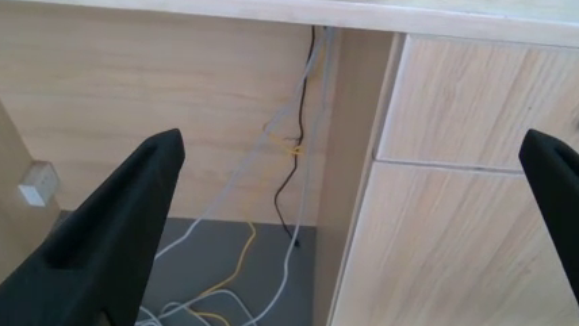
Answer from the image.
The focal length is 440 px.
Is the spot at x=384, y=311 at less than 100 centimetres from the camera?
Yes.
What's the range from the camera to the spot at x=64, y=88? Reply in plain English.
About 104.6 centimetres from the camera.
Measure the spot at x=566, y=236 to the spot at x=198, y=137, straight line. Reply in plain English.
~104.8 centimetres
How far is the spot at x=195, y=150 away from the spot at x=253, y=30? Reply in plain English.
It comes to 37.9 centimetres.
Quick one: depth of the spot at x=566, y=236? Reply in plain English.
10.8 centimetres.
Who's farther from the camera here, the spot at x=195, y=150 or the spot at x=253, y=30? Reply in plain English.
The spot at x=195, y=150, I'd say.
